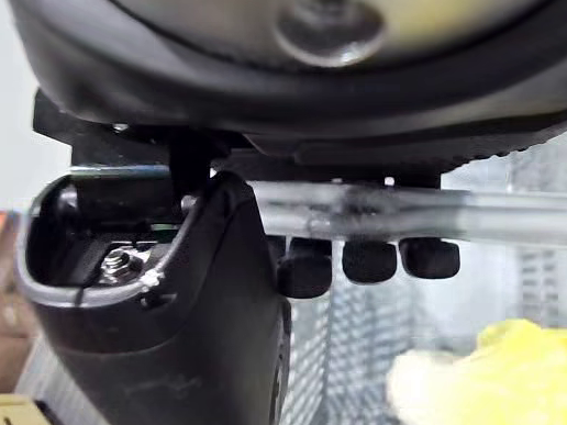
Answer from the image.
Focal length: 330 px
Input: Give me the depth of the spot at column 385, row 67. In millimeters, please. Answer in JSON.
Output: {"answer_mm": 48}
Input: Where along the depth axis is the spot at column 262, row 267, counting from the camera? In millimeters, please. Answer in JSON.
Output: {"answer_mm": 85}
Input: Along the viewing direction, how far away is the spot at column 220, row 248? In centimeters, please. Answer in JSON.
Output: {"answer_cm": 6.5}
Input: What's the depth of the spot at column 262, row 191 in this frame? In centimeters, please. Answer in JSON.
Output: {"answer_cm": 11.1}
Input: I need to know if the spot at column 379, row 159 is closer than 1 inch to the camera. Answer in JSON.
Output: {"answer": false}
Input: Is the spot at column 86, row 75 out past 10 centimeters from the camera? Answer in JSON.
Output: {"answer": false}
